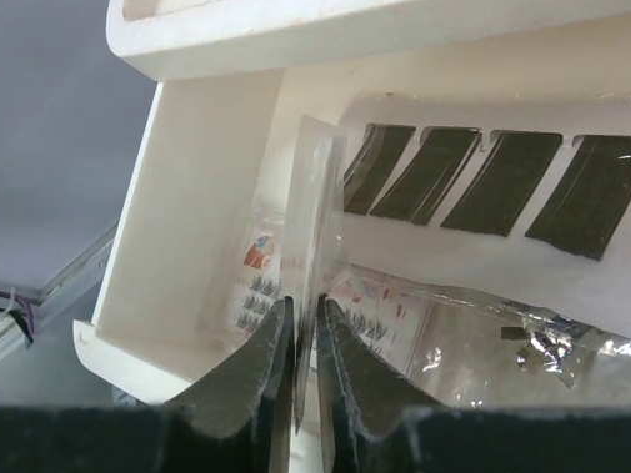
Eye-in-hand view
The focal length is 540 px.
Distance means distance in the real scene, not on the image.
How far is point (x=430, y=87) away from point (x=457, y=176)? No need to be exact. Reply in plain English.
Close to 49 mm.
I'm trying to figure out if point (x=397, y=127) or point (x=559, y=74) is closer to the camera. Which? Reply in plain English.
The closer one is point (x=559, y=74).
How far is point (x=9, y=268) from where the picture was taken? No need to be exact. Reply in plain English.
Close to 681 mm.
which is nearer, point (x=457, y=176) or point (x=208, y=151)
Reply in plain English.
Point (x=457, y=176) is nearer.
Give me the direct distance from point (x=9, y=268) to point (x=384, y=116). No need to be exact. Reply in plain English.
Straight line: 621 mm.
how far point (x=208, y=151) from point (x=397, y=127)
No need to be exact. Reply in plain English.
About 89 mm.
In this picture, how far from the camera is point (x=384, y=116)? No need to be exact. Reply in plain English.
Its depth is about 234 mm.
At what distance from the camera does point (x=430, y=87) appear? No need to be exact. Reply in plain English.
Depth: 226 mm.
